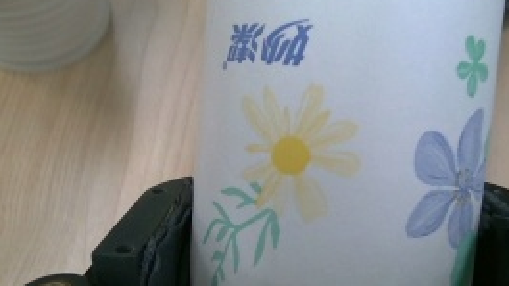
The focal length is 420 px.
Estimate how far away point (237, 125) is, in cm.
7.2
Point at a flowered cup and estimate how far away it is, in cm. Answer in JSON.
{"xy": [352, 52], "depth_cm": 6.4}
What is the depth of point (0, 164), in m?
0.188
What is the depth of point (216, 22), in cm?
7.5
